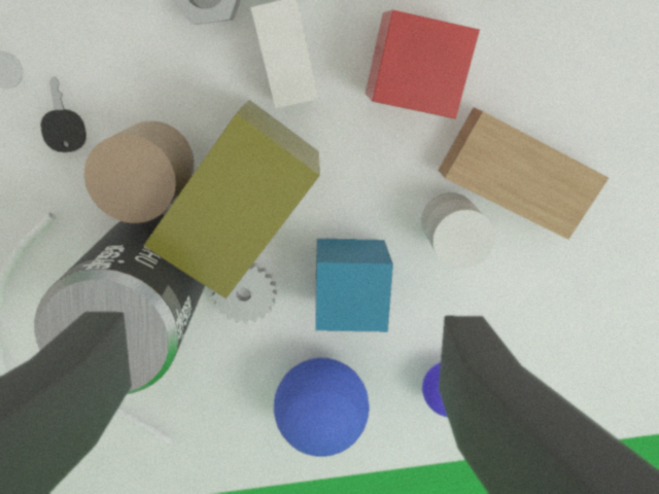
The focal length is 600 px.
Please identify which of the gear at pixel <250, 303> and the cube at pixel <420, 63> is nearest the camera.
cube

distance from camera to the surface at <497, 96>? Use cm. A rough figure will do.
38

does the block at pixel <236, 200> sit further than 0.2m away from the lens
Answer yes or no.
Yes

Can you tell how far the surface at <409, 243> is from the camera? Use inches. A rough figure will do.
16

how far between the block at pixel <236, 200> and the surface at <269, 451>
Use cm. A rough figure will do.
23

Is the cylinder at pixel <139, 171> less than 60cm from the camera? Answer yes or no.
Yes

